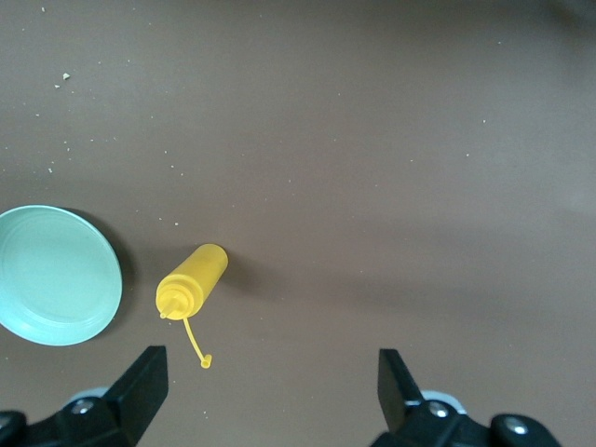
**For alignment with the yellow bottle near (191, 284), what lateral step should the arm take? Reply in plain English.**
Close to 9.7 cm to the left.

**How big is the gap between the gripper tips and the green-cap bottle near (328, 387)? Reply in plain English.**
I'd need a view that shows the green-cap bottle, and this one doesn't.

